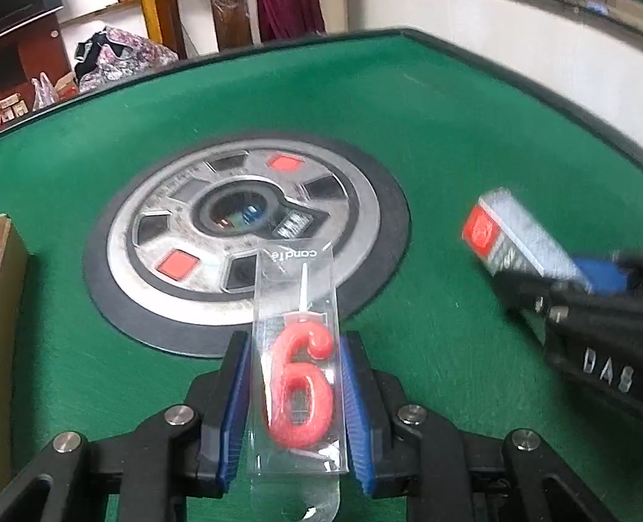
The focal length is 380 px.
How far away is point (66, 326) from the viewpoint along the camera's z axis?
0.191 meters

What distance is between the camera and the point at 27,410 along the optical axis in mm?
149

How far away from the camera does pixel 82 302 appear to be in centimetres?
20.4

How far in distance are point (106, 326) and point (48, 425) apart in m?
0.070

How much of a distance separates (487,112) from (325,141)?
0.201 metres

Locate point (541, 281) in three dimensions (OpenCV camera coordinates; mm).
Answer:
(97, 10, 146)

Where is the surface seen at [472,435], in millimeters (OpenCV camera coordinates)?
(35, 40, 75)

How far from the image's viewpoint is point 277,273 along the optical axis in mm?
136

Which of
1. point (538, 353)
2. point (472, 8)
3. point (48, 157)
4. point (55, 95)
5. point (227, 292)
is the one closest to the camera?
point (538, 353)

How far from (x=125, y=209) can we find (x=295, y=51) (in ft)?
1.385

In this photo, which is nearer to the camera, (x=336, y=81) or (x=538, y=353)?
(x=538, y=353)

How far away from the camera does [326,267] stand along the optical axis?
136 millimetres

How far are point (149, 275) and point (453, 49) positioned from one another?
0.588m

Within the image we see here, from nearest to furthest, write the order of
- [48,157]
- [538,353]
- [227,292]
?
[538,353]
[227,292]
[48,157]

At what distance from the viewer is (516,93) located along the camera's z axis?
16.47 inches

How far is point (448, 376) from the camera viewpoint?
0.553 ft

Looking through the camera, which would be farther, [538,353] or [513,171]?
[513,171]

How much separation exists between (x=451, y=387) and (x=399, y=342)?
0.116 ft

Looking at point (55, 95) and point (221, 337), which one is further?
point (55, 95)

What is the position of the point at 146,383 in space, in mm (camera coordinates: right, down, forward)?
(-87, 63, 168)

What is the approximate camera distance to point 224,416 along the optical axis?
7.9cm

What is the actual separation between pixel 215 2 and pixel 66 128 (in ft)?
2.879

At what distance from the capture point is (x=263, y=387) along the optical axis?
111 millimetres
